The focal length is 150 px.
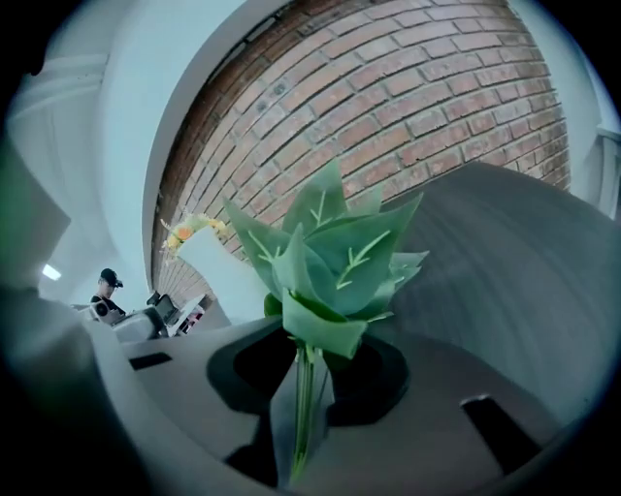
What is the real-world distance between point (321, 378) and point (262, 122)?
0.59 meters

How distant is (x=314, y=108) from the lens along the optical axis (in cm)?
30.7

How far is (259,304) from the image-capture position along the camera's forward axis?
0.18 meters

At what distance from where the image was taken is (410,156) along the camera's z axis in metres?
0.31

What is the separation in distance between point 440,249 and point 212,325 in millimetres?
711

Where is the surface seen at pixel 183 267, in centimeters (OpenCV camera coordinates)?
(-108.0, 19.5, 102.0)

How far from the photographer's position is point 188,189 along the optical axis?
0.55m

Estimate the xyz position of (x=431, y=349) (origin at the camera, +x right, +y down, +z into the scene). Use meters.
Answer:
(0.117, 0.101, 0.100)

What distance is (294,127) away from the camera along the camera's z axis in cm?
34.4

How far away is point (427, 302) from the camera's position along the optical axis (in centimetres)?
13.8

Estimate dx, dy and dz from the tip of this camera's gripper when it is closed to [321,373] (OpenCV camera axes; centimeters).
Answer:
(2.1, 10.6, 4.0)

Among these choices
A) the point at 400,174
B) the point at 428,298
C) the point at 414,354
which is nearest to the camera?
the point at 414,354

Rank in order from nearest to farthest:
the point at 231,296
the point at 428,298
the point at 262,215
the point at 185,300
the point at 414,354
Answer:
1. the point at 414,354
2. the point at 428,298
3. the point at 231,296
4. the point at 262,215
5. the point at 185,300

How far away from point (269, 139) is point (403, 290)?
0.50 m

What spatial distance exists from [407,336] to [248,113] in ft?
2.04

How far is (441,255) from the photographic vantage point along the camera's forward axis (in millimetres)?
168

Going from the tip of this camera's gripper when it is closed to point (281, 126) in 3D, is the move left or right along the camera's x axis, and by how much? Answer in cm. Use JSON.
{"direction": "left", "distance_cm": 7.4}

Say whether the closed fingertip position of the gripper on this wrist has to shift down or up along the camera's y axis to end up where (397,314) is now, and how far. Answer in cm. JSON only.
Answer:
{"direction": "down", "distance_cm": 3.1}

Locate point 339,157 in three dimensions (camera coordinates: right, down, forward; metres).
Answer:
(0.080, -0.242, 0.365)

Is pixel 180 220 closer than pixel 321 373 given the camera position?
No

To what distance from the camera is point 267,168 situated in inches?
16.89

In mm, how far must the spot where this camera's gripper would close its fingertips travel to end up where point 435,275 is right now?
176

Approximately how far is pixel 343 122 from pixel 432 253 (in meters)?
0.37

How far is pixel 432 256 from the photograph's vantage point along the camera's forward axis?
0.581ft

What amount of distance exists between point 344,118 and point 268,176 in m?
0.29

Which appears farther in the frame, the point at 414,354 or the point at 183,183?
the point at 183,183

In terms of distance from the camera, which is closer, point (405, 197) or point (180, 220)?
point (405, 197)
